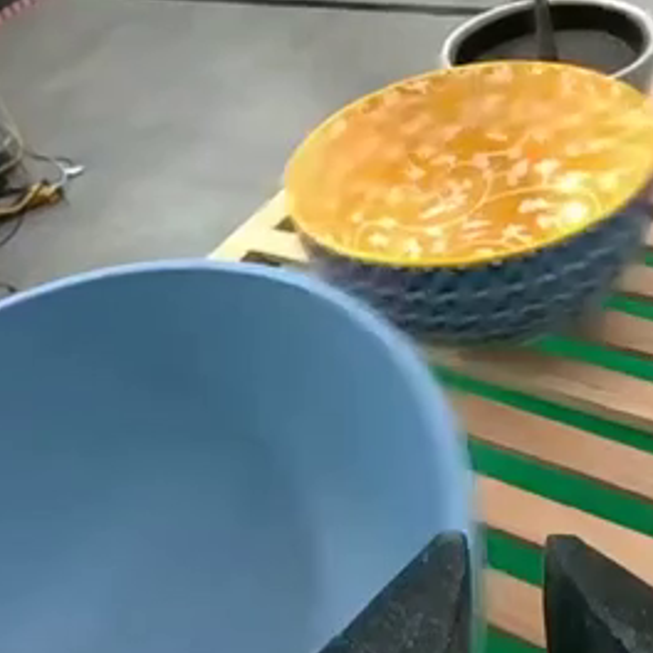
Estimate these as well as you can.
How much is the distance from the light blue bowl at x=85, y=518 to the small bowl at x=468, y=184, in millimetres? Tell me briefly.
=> It comes to 170 mm.
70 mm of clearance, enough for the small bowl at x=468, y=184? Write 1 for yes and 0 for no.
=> 0
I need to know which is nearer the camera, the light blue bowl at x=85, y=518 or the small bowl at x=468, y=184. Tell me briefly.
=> The light blue bowl is closest.
